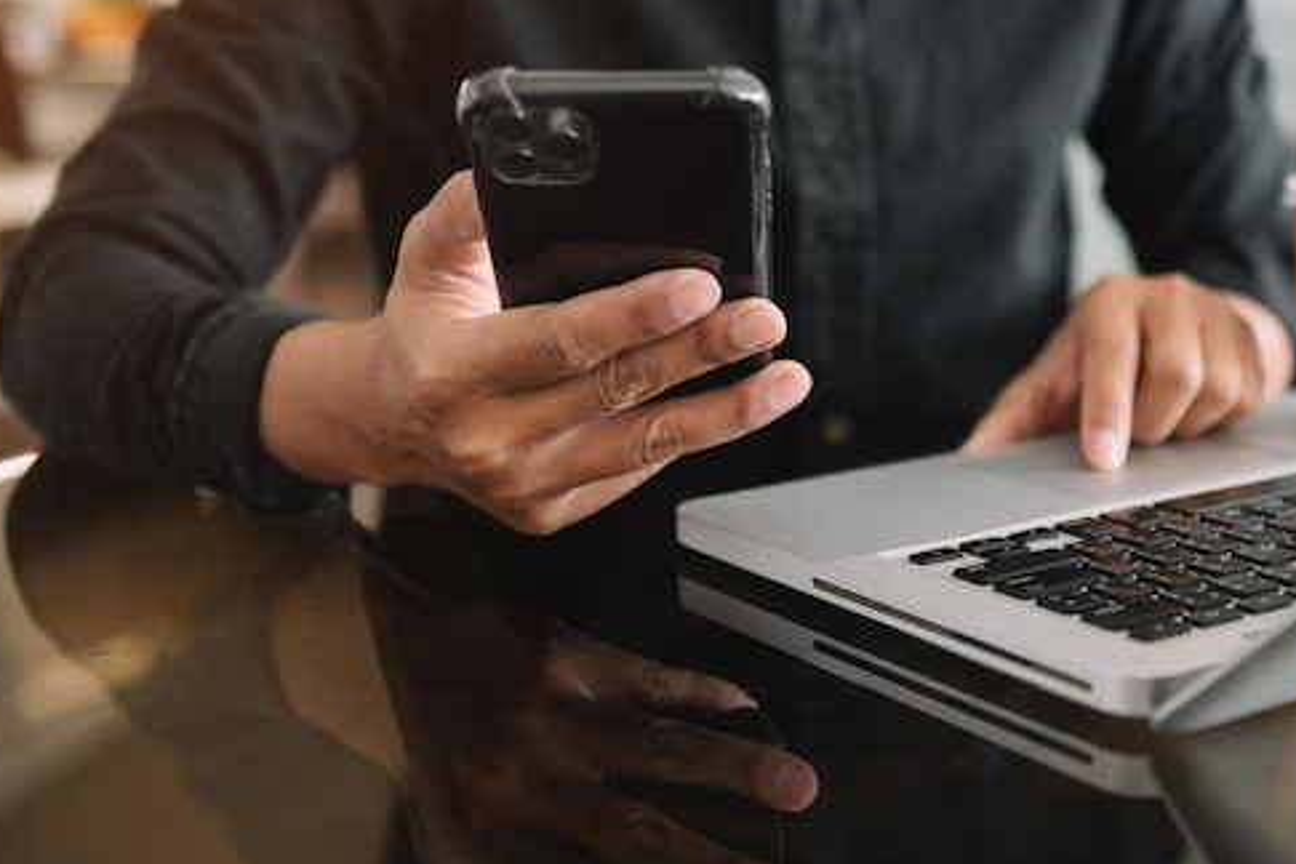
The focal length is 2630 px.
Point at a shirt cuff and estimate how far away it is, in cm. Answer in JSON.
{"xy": [238, 412], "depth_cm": 106.7}
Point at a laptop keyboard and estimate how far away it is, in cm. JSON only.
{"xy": [1209, 545], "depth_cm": 89.6}
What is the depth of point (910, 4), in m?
1.467
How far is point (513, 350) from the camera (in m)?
0.869
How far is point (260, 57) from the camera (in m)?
1.323
